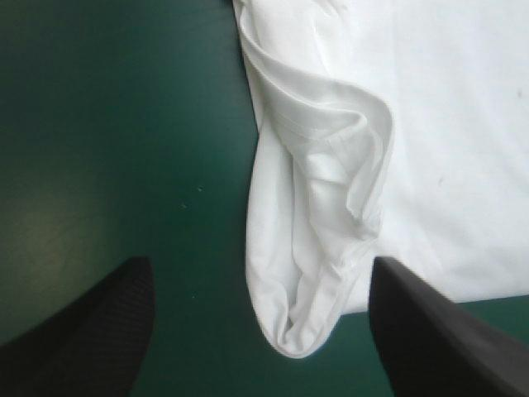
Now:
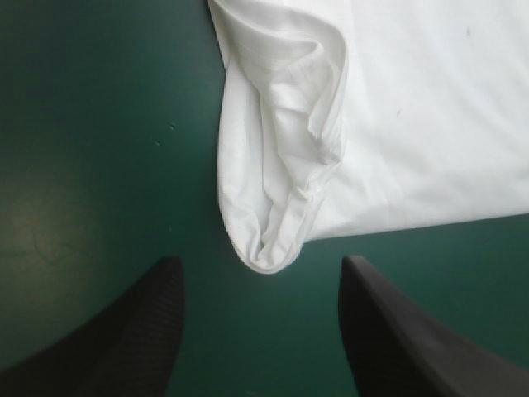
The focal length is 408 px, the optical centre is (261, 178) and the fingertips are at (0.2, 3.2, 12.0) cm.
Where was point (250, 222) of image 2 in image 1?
[277, 298]
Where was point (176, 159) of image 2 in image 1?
[202, 223]
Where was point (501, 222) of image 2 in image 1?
out of view
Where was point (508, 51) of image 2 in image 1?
out of view
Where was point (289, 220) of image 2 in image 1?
[320, 299]
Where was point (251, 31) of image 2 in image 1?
[290, 101]
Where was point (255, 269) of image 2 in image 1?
[283, 352]
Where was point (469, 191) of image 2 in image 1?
[515, 267]
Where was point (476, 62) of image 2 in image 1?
[526, 127]
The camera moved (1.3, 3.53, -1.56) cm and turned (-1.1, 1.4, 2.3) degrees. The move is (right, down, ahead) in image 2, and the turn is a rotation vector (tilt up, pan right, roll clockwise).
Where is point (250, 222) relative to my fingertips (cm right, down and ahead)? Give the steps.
Same point in image 1: (277, 298)
Lens distortion: small
Without the rotation = (277, 298) rotated by (1.1, -1.4, -2.3) degrees = (272, 289)
Shift in y = 289 - 222 = 67 px
Pixels from centre = 289 - 178 = 111 px
Depth = (focal length · move down - pixels from centre · move ahead) / shift = (408 · 3.53 - 111 · (-1.56)) / 67 = (1440.24 - (-173.16)) / 67 = 1613.4 / 67 = 24.1 cm
Right of the camera = (x - centre x) · depth / focal length = (250 - 261) · 24.1 / 408 = -0.6 cm
Down from the camera = (y - centre y) · depth / focal length = (222 - 178) · 24.1 / 408 = 2.6 cm
From the fingertips = (right, down, depth) - fingertips = (-0.6, 2.6, 24.1) - (0.2, 3.2, 12.0) = (-0.8, -0.6, 12.1) cm
Would closing now pinch that exact spot? no
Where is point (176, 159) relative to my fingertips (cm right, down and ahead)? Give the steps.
Same point in image 1: (202, 223)
Lens distortion: small
Without the rotation = (202, 223) rotated by (1.1, -1.4, -2.3) degrees = (194, 218)
Shift in y = 218 - 159 = 59 px
Pixels from centre = 218 - 178 = 40 px
Depth = (focal length · move down - pixels from centre · move ahead) / shift = (408 · 3.53 - 40 · (-1.56)) / 59 = (1440.24 - (-62.4)) / 59 = 1502.64 / 59 = 25.5 cm
Right of the camera = (x - centre x) · depth / focal length = (176 - 261) · 25.5 / 408 = -5.3 cm
Down from the camera = (y - centre y) · depth / focal length = (159 - 178) · 25.5 / 408 = -1.2 cm
From the fingertips = (right, down, depth) - fingertips = (-5.3, -1.2, 25.5) - (0.2, 3.2, 12.0) = (-5.5, -4.4, 13.5) cm
Would closing now pinch that exact spot? no
